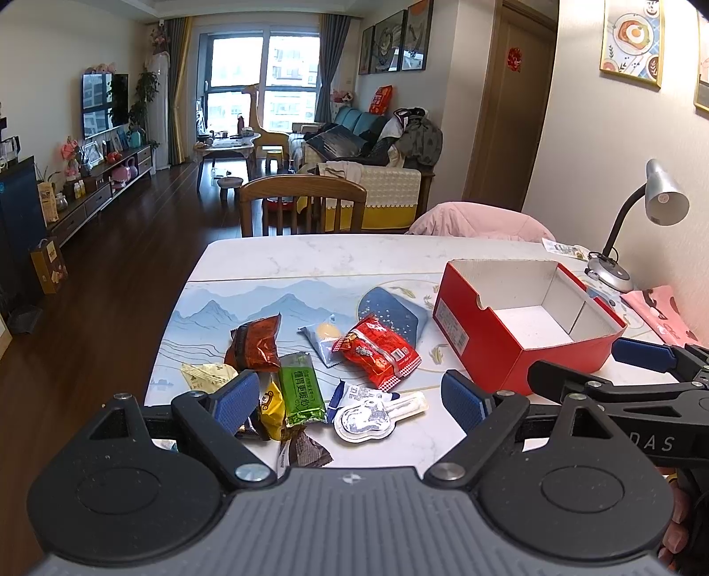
Find a brown foil packet. Give the pixel, then the depth in metres. It may not be in the frame, in which case answer missing. (255, 344), 0.40 meters
From where the camera sits, does the surface at (184, 348) lie nearer than the surface at (309, 71)? True or false? True
Point to a red packet, then give the depth in metres. It may not be in the frame, in which case answer missing. (377, 350), 0.44 meters
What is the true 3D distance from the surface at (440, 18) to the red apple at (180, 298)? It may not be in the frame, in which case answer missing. missing
